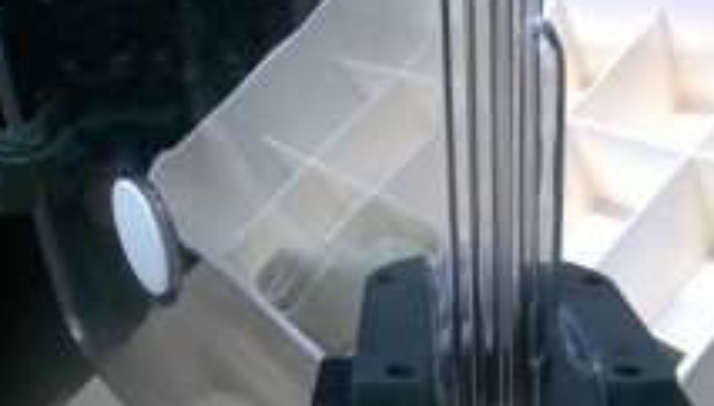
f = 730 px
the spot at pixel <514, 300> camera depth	88 millimetres
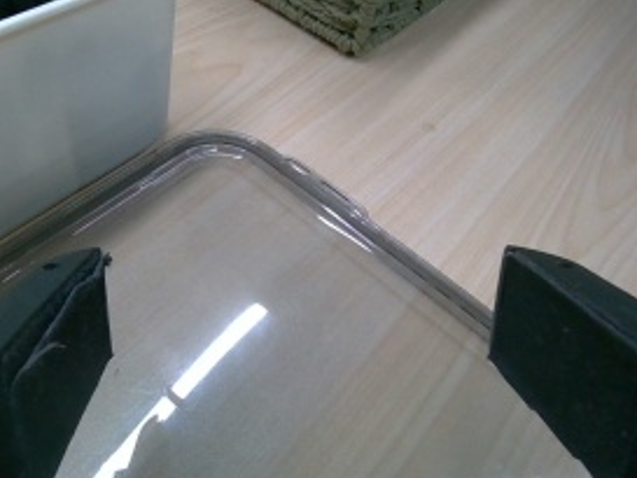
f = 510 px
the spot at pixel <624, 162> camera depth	256 millimetres
